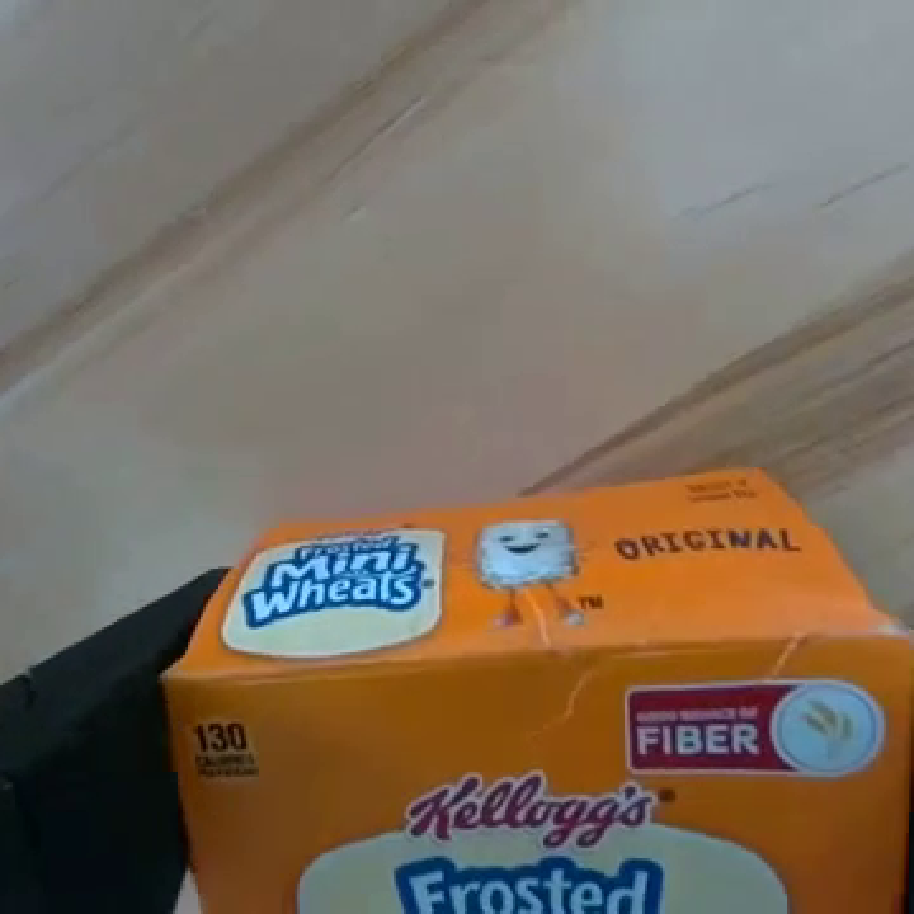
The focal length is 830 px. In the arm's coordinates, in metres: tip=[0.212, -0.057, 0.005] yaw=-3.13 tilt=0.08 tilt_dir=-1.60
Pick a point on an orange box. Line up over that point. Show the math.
Orange box: at (542, 707)
Going straight down, the gripper lands at: (504, 607)
Gap right in the picture ~ 0.000 m
Gap up in the picture ~ 0.006 m (measured in the arm's xy plane; from this camera angle, the point appears below the landing spot)
Picture right, in the arm's axes = (cos(yaw), sin(yaw)) = (cos(-3.13), sin(-3.13)) = (-1.000, -0.012)
Picture up, in the arm's axes = (-sin(yaw), cos(yaw)) = (0.012, -1.000)
Move = gap right * picture right + gap up * picture up = 0.000 * (-1.000, -0.012) + 0.006 * (0.012, -1.000) = (0.000, -0.006) m
Target = tip + move = (0.212, -0.057) + (0.000, -0.006) = (0.212, -0.063) m
Length of the move = sqrt(0.000**2 + (-0.006)**2) = 0.006 m
Lined up already (within 0.02 m)? 0.006 < 0.02, so yes
